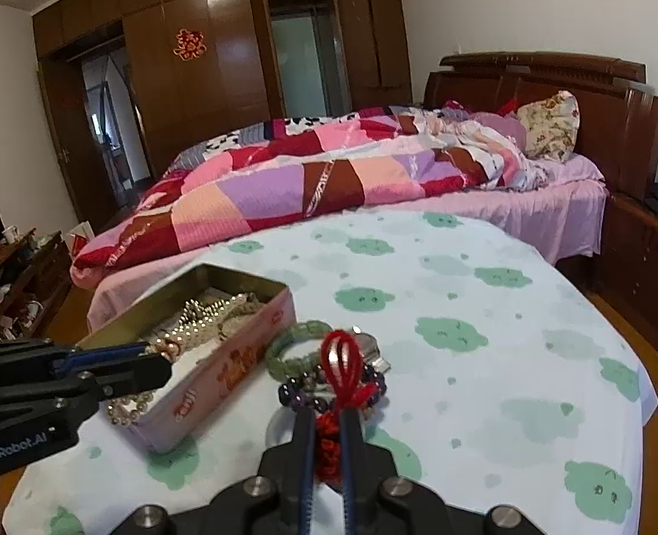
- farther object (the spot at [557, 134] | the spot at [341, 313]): the spot at [557, 134]
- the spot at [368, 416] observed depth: 24.5 cm
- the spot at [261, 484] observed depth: 7.1 cm
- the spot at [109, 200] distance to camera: 355.7 cm
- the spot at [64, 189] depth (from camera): 268.9 cm
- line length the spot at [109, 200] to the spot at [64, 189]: 86.8 cm
